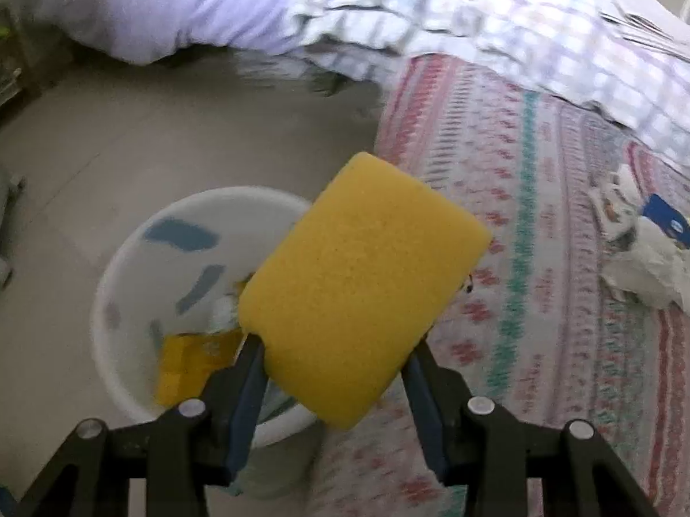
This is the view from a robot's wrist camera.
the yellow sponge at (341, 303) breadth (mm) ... 55
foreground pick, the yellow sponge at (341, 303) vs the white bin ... yellow sponge
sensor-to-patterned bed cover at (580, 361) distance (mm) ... 185
